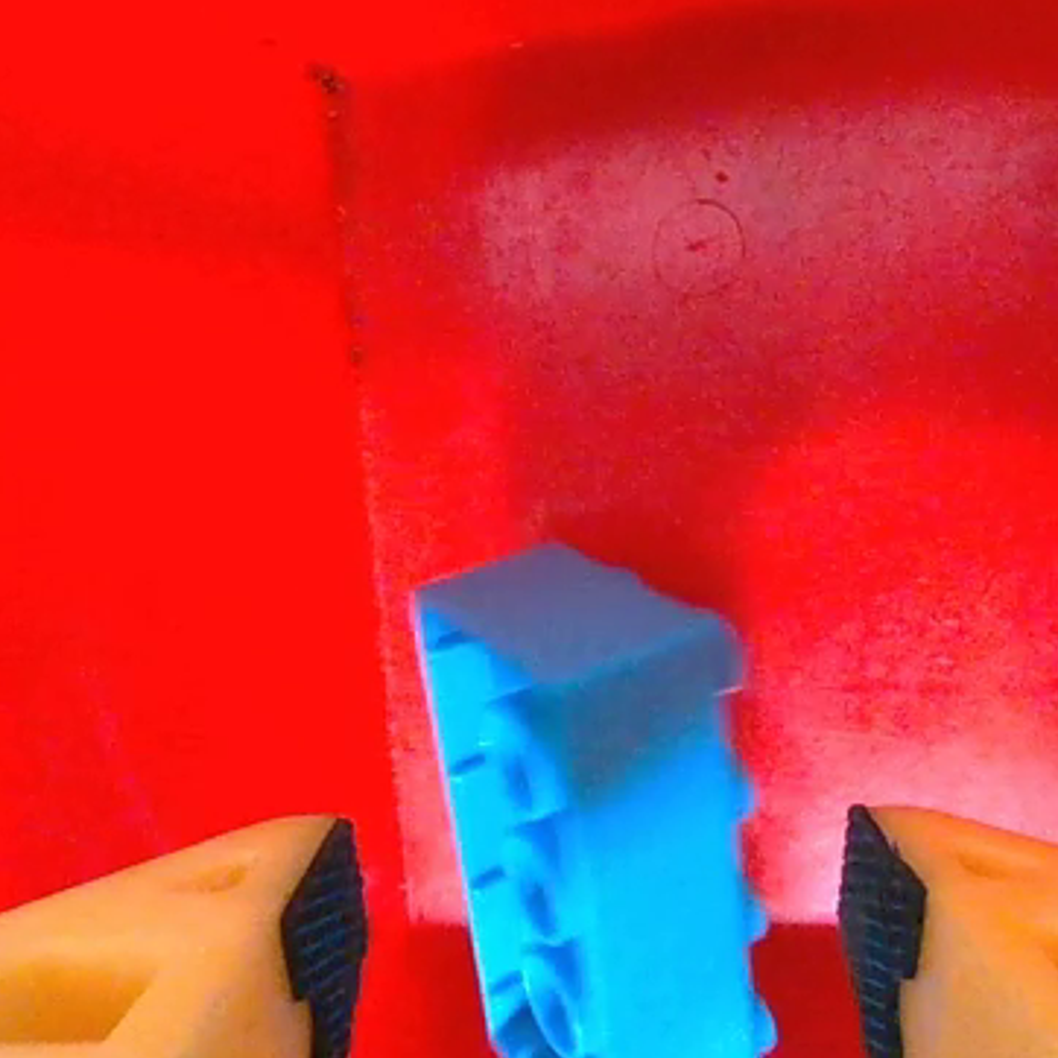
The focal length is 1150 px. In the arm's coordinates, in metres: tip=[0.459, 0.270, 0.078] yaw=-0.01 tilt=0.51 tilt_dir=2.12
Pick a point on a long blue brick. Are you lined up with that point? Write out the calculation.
Long blue brick: pixel (594, 904)
Going straight down, the gripper lands at: (655, 790)
Offset right in the image ≈ -0.006 m
Offset up in the image ≈ -0.011 m
Image right, in the arm's axes = (cos(yaw), sin(yaw)) = (cos(-0.01), sin(-0.01)) = (1.000, -0.010)
Image up, in the arm's axes = (-sin(yaw), cos(yaw)) = (0.010, 1.000)
Move = offset right · image right + offset up · image up = -0.006 · (1.000, -0.010) + (-0.011) · (0.010, 1.000) = (-0.006, -0.011) m
New position = tip + move = (0.459, 0.270) + (-0.006, -0.011) = (0.453, 0.259) m
Length of the move = √((-0.006)² + (-0.011)²) = 0.013 m
Lined up (within 0.02 m)? 0.013 < 0.02, so yes
